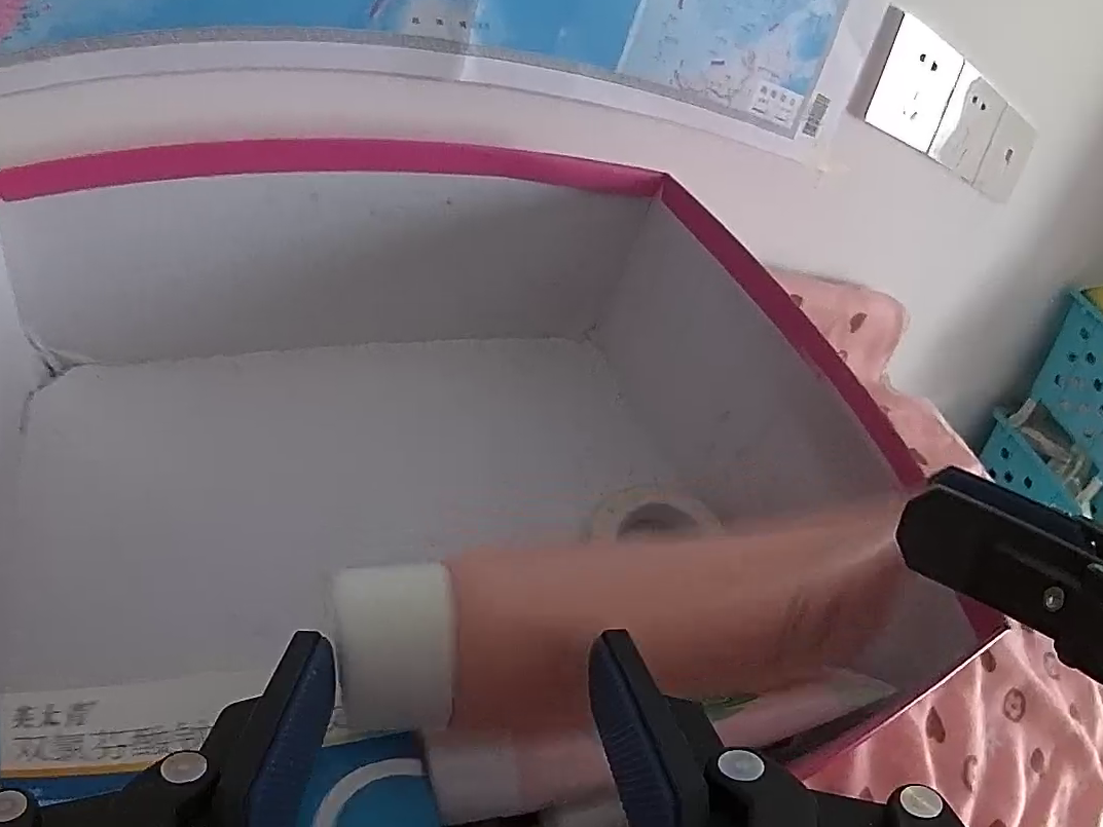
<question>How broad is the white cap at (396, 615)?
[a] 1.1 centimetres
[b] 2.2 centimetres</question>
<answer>b</answer>
